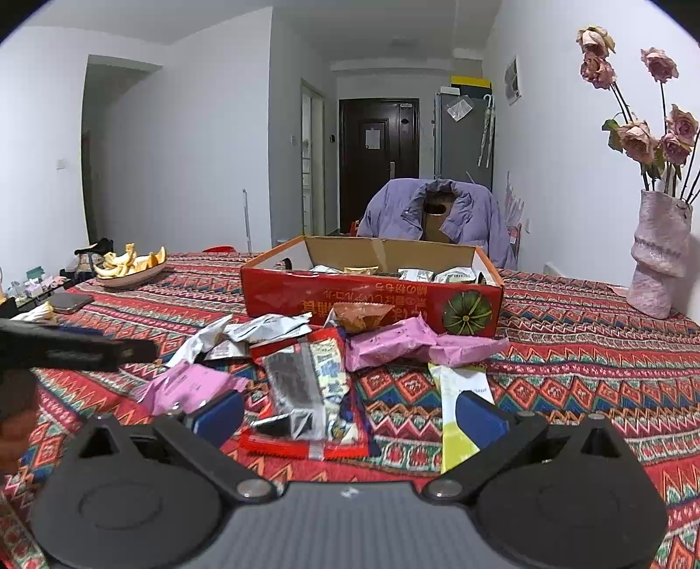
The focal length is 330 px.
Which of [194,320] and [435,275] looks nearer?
[194,320]

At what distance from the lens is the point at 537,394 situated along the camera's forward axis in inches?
10.54

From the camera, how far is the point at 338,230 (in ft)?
15.99

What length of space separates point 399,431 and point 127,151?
4.12 m

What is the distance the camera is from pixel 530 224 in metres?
1.62

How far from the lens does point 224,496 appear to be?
0.06 meters

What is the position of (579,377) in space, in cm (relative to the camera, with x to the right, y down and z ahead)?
(24.1, 6.6, 28.0)

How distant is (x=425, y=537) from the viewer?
0.140 feet

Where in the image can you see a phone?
(70, 302)

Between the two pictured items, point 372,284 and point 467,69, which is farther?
point 467,69

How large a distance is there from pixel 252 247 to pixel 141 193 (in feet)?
5.26

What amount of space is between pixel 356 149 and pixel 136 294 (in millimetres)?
4528

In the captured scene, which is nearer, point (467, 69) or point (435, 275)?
point (435, 275)

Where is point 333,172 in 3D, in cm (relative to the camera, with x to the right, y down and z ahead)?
(-27.3, -206.6, 437.0)

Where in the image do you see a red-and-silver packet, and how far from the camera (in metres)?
(306, 394), 0.238 metres

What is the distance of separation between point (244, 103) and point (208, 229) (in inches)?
50.25

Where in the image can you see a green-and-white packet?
[450,409]

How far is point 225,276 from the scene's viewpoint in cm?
59.3

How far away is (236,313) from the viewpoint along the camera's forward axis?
44.1 centimetres

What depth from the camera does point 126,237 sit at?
318.5cm
